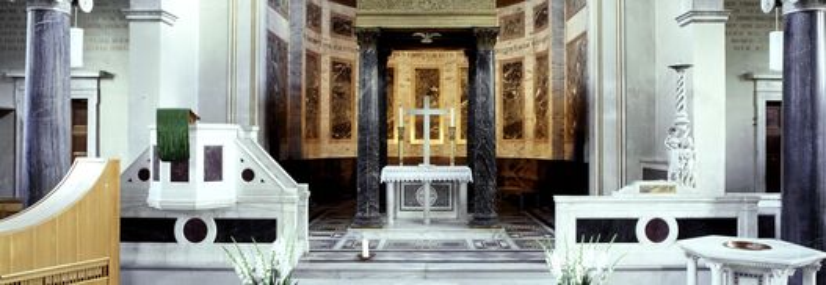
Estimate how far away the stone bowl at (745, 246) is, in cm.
508.6
